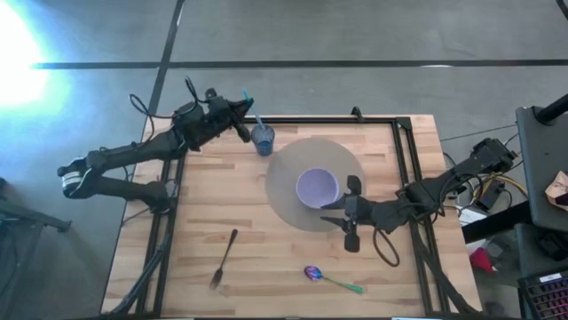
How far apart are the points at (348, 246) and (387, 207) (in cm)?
14.1
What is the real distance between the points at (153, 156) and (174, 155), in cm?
5.1
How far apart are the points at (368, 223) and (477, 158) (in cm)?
28.9
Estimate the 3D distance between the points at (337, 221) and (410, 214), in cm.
17.3
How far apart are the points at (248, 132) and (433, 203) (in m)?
0.475
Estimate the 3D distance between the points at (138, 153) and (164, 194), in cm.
25.2
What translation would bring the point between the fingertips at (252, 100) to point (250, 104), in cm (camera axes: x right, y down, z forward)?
-0.4, 1.2, -0.7
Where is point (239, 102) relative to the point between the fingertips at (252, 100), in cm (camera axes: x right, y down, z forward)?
-3.6, 0.9, -1.9
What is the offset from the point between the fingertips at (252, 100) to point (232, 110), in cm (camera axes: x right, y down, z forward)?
-5.6, 3.2, -1.8
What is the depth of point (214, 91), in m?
0.796
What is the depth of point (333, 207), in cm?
74.6
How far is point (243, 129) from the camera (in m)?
0.753
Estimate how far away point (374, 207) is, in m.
0.672
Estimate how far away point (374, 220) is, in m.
0.660
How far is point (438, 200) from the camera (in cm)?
62.3
